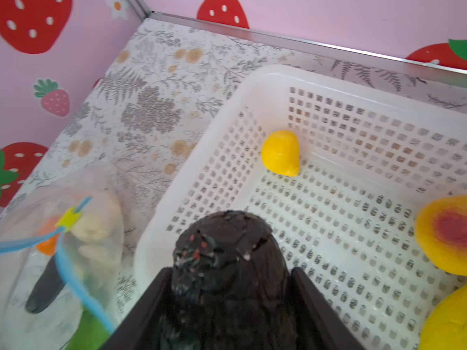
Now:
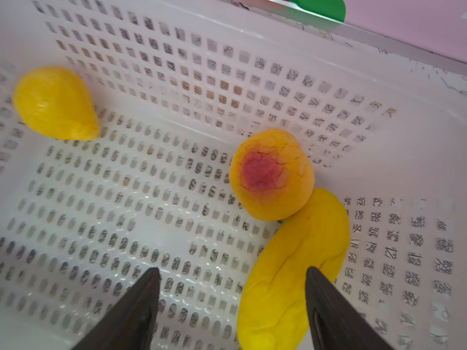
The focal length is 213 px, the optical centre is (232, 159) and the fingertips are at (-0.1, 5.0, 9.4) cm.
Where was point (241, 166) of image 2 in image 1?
[434, 221]
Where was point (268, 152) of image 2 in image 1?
out of view
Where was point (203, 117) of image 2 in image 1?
[374, 168]
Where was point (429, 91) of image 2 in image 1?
out of view
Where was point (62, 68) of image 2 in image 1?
[289, 131]
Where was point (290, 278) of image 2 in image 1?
out of view
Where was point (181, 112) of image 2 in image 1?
[355, 162]
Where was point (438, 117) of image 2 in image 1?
out of view
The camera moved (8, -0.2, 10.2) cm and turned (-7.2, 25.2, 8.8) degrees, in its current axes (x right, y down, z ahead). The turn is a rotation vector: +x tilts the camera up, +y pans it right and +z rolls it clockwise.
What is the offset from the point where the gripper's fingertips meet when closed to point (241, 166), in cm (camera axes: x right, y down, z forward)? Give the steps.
In image 1: (434, 221)
Lens distortion: small
Corrected for the turn = (434, 221) rotated by (7.2, -25.2, -8.8) degrees = (304, 164)
Shift in x = 304 - 241 = 63 px
Pixels from centre = 304 - 232 = 72 px
Depth = (focal length × move right - pixels from centre × move ahead) / shift = (213 × 8 - 72 × 10.2) / 63 = (1704 - 734.4) / 63 = 969.6 / 63 = 15.4 cm
Right of the camera = (x - centre x) × depth / focal length = (241 - 232) × 15.4 / 213 = 0.7 cm
Down from the camera = (y - centre y) × depth / focal length = (166 - 159) × 15.4 / 213 = 0.5 cm
Offset = (right, down, depth) - fingertips = (0.7, 0.5, 15.4) - (-0.1, 5.0, 9.4) = (0.8, -4.5, 6.0) cm
Between the fingers? no
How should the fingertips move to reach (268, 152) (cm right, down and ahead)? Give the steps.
In image 1: out of view, so can't triangulate
Estimated depth ≈ 14.4 cm
Right of the camera = (x - centre x) × depth / focal length = (268 - 232) × 14.4 / 213 = 2.4 cm
Down from the camera = (y - centre y) × depth / focal length = (152 - 159) × 14.4 / 213 = -0.5 cm
Offset = (right, down, depth) - fingertips = (2.4, -0.5, 14.4) - (-0.1, 5.0, 9.4) = (2.5, -5.5, 5.0) cm
Between the fingers? no
